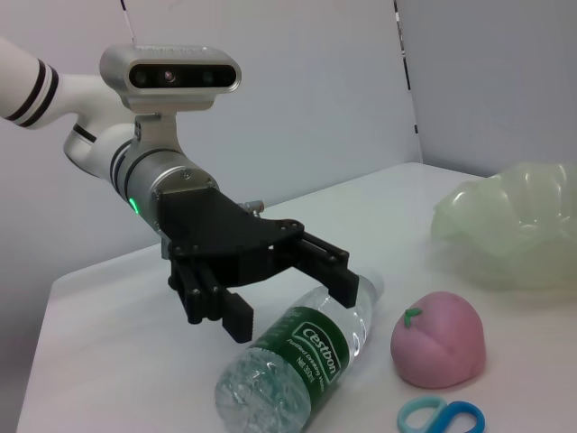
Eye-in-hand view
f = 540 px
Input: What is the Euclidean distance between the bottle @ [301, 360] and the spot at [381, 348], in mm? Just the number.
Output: 103
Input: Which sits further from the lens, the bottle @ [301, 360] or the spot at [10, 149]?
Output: spot at [10, 149]
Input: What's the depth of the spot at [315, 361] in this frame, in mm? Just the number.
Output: 349
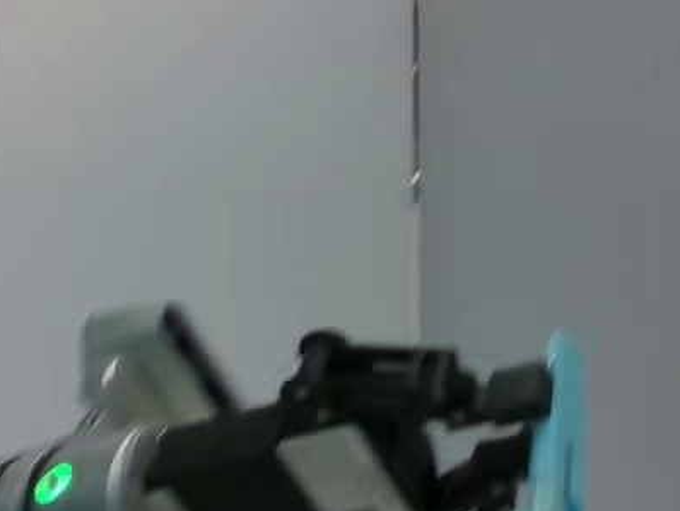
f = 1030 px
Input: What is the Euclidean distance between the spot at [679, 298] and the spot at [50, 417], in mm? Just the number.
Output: 492
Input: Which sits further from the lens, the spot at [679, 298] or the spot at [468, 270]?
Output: spot at [468, 270]
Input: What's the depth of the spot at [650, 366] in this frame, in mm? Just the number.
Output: 712
